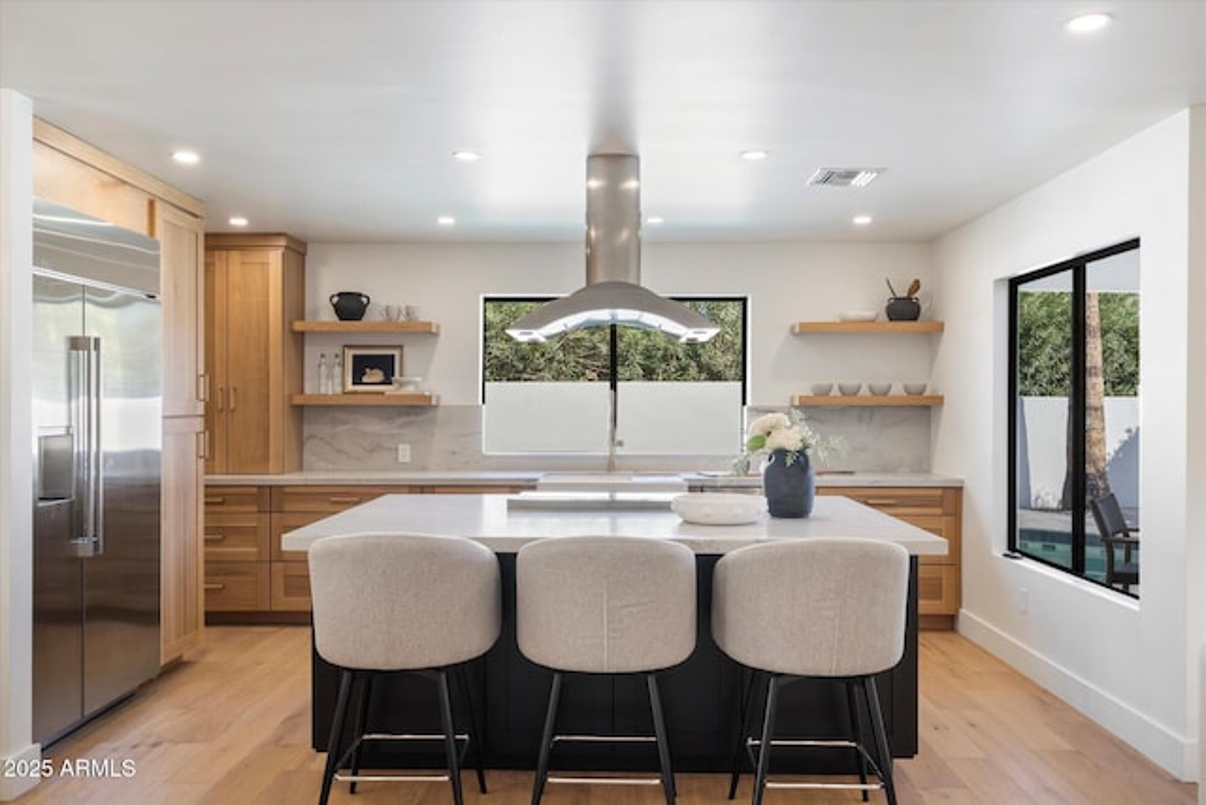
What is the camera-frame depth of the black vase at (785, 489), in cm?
360.0
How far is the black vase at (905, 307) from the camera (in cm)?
599.2
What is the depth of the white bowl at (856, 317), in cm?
604.7
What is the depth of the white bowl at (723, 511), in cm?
335.0
